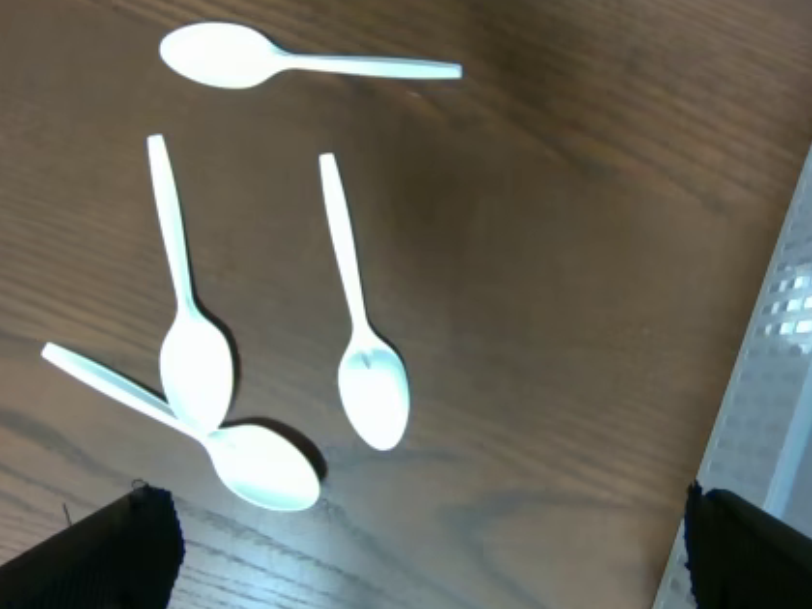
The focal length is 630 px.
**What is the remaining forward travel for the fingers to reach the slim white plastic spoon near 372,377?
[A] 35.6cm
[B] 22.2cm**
[B] 22.2cm

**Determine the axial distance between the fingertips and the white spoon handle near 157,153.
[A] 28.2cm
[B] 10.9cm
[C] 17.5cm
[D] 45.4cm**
[A] 28.2cm

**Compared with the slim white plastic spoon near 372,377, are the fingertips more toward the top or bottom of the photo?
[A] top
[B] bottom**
[B] bottom

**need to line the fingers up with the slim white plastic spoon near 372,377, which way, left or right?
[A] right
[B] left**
[B] left

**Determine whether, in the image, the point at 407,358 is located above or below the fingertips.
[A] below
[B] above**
[B] above

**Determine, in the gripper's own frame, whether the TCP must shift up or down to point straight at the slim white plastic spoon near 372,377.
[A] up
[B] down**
[B] down

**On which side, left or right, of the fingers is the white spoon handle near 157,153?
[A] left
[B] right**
[A] left

